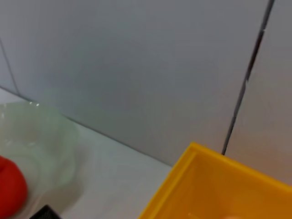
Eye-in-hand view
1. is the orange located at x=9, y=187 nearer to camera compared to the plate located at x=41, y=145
yes
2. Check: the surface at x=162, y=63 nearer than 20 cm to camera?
no
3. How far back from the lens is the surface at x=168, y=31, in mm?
295 mm from the camera.
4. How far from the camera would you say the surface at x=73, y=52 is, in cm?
39.3 cm.
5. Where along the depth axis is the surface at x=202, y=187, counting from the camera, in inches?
It's 12.6 in away.
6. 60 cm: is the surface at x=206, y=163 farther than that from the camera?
no
